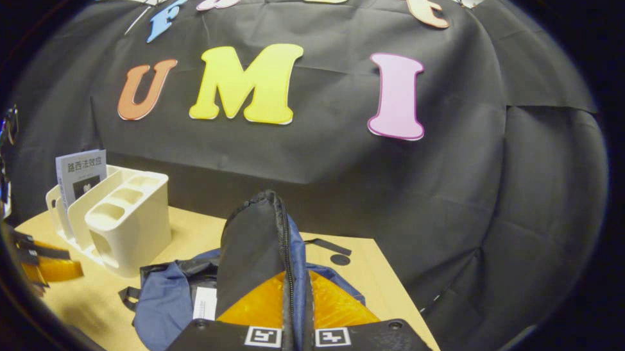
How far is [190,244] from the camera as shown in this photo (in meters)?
0.444

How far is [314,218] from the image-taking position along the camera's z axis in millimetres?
625

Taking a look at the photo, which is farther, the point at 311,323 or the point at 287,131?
the point at 287,131

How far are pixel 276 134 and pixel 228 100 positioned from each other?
0.204 metres

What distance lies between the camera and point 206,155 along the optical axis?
59.3cm

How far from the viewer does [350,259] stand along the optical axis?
518 millimetres

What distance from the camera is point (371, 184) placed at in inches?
22.77

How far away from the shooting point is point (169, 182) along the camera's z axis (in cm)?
61.4

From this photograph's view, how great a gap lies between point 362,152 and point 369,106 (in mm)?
144

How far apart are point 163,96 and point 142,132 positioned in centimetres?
17.4

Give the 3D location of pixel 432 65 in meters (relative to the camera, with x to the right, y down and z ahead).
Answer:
(0.376, -0.400, 0.491)

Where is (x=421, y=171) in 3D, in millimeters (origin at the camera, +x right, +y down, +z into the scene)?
(314, -19, 552)

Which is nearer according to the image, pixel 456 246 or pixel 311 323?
pixel 311 323

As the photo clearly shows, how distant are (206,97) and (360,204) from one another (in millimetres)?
614

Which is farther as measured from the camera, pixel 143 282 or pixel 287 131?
pixel 287 131

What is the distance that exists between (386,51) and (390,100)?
0.668 feet

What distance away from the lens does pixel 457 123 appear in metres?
0.511

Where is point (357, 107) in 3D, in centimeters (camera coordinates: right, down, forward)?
(12.3, -21.0, 54.0)

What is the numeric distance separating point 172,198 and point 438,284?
106.9 cm

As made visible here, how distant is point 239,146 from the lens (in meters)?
0.586

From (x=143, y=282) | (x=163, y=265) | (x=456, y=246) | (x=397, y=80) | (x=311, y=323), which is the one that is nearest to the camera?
(x=311, y=323)

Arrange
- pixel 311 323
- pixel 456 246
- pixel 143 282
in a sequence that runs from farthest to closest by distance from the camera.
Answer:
pixel 456 246, pixel 143 282, pixel 311 323

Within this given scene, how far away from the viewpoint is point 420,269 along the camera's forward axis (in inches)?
23.68
